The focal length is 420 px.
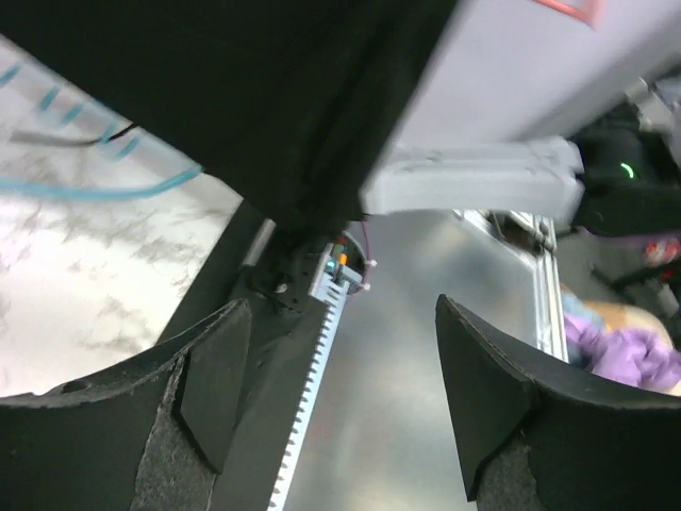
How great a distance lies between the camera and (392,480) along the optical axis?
44.4cm

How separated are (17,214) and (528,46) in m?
0.648

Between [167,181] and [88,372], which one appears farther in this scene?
[167,181]

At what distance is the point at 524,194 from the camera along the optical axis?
0.372 meters

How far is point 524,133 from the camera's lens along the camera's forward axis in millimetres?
684

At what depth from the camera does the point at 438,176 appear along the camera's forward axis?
0.383m

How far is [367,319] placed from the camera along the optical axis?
0.527 meters

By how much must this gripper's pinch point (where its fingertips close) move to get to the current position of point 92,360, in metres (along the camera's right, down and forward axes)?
(-0.209, 0.067, 0.193)

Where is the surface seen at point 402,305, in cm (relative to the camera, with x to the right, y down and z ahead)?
(7.7, 6.6, 57.4)

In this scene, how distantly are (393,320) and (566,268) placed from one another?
2483mm

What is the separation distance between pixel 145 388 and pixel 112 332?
0.333m

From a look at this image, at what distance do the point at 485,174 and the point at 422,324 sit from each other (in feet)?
0.878

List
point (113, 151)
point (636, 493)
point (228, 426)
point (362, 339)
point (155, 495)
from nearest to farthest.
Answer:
point (636, 493)
point (155, 495)
point (228, 426)
point (113, 151)
point (362, 339)

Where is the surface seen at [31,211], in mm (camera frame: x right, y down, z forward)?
(-280, -41, 366)

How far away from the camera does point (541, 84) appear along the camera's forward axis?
24.58 inches

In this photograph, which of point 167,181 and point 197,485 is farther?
point 167,181

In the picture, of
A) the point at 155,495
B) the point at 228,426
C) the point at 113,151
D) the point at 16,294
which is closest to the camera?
the point at 155,495

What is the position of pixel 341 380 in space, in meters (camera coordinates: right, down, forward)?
(-0.006, 0.138, 0.466)

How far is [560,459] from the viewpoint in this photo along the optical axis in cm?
6.3

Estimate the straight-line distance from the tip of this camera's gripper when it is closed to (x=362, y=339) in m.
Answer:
0.369

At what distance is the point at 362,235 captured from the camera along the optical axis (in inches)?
23.22

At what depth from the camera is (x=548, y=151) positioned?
0.373 metres

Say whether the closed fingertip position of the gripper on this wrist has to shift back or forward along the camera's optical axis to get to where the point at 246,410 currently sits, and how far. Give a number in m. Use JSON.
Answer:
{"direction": "forward", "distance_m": 0.241}

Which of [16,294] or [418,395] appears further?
[418,395]

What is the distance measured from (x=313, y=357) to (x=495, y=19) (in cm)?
51.5

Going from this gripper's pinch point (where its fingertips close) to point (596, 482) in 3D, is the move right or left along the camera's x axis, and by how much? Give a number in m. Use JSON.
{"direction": "right", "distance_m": 0.037}

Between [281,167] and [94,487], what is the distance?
288mm
